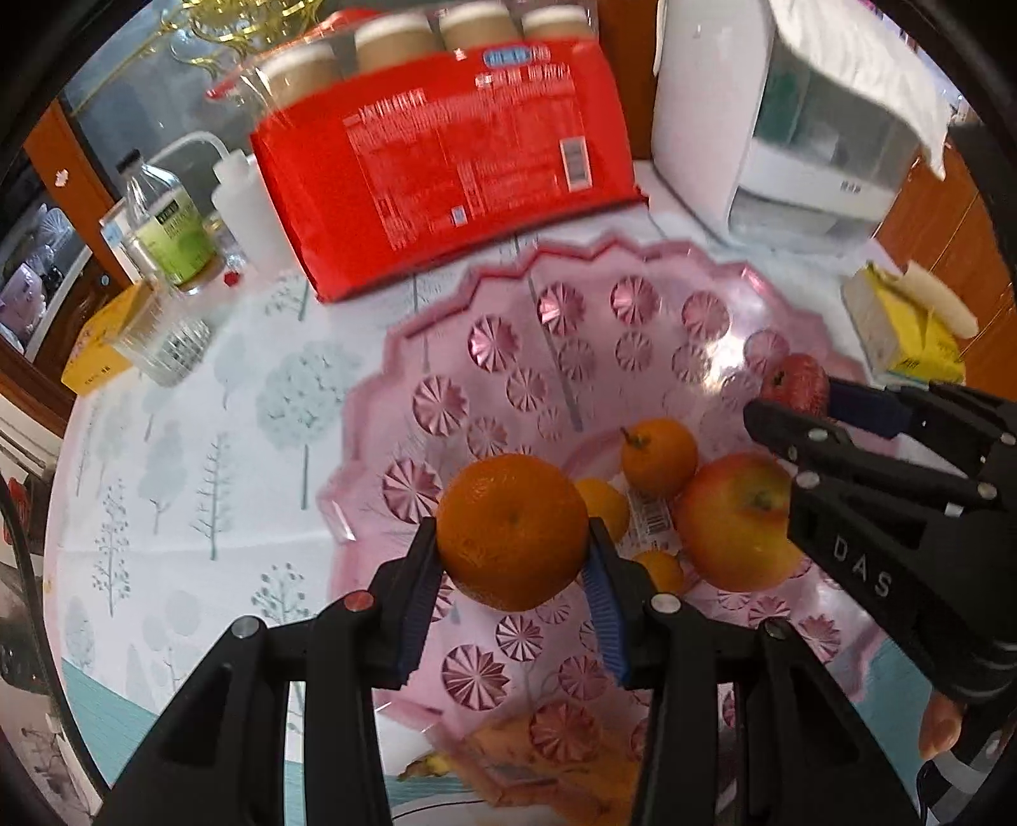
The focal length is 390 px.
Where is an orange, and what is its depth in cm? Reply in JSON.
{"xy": [513, 526], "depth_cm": 9.7}
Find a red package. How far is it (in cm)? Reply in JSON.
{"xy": [393, 170], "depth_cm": 20.6}
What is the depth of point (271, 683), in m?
0.056
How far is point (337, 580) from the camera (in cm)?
12.6
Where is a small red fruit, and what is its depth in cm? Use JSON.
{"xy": [796, 382], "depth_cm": 12.2}
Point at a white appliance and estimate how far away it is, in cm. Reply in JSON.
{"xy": [778, 156], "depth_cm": 17.4}
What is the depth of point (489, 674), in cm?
13.4
